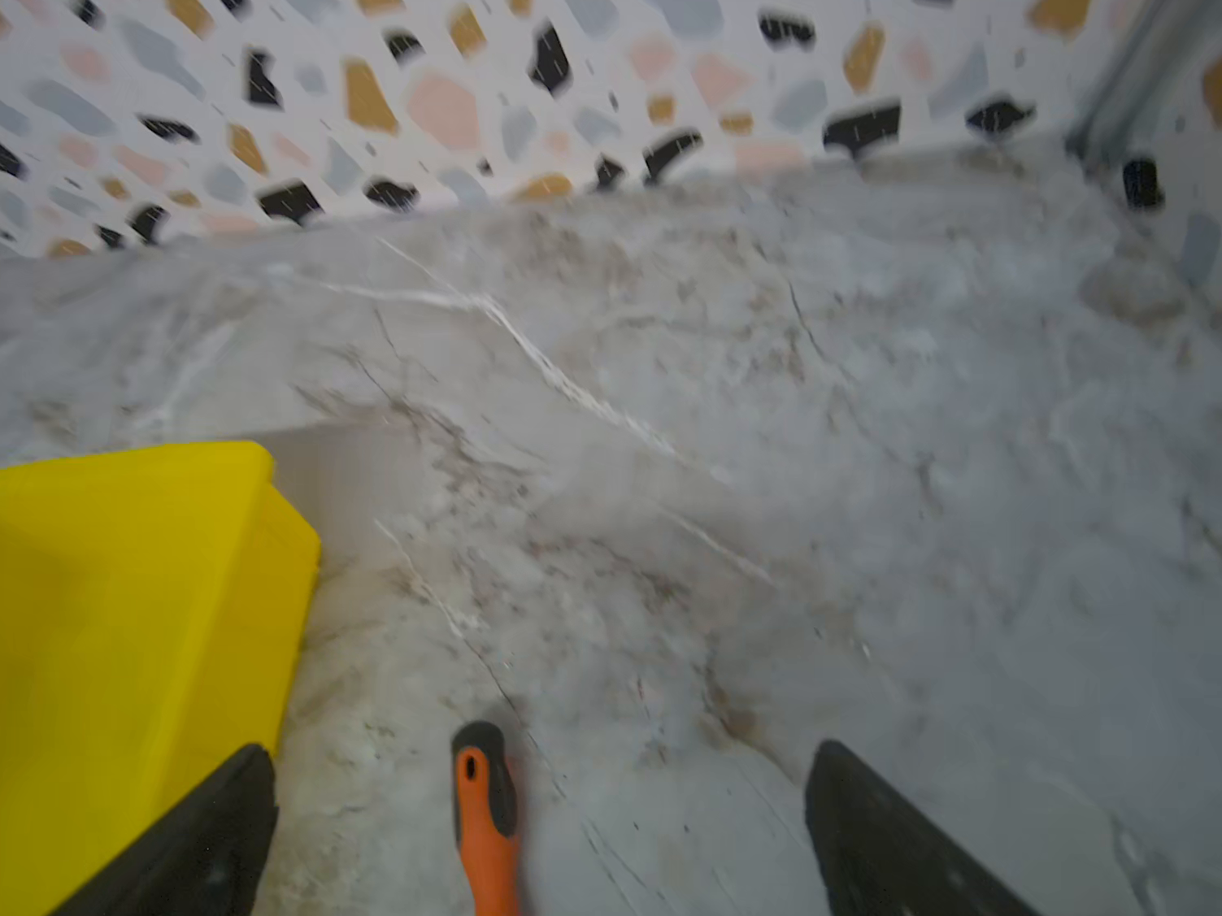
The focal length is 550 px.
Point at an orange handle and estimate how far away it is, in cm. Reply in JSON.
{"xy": [487, 830], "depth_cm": 20.4}
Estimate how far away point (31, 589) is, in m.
0.297
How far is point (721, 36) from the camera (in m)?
0.395
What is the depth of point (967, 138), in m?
0.433
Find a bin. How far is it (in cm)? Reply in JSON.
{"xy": [26, 652], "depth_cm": 29.0}
